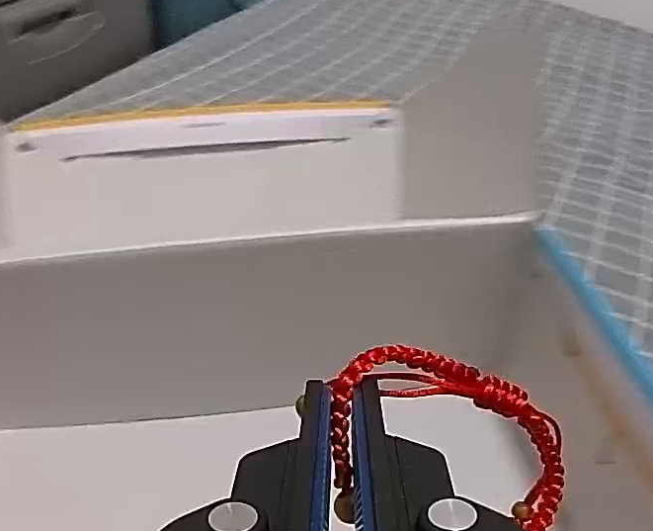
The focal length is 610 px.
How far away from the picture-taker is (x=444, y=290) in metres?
0.319

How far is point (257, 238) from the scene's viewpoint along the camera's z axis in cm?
27.7

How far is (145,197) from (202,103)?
1.052 feet

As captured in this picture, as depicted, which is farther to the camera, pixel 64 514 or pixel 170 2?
pixel 170 2

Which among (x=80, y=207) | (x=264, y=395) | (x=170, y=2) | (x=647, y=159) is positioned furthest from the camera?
(x=170, y=2)

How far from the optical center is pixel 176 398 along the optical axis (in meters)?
0.329

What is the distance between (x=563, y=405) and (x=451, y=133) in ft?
0.706

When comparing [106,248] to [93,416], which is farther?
[93,416]

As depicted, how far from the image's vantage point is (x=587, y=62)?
0.943m

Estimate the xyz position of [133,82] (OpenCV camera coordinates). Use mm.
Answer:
(-275, -260, 809)

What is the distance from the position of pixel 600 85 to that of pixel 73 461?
92.1 centimetres

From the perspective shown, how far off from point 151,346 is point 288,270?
0.272 feet

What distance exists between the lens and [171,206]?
48.9 centimetres

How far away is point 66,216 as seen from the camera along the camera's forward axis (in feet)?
1.545

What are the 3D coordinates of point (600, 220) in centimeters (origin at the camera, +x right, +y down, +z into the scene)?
(27.7, -4.5, 57.0)

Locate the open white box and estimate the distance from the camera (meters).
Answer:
(224,289), 0.289 meters

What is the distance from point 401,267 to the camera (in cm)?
30.4

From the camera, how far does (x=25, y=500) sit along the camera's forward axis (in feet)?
0.931
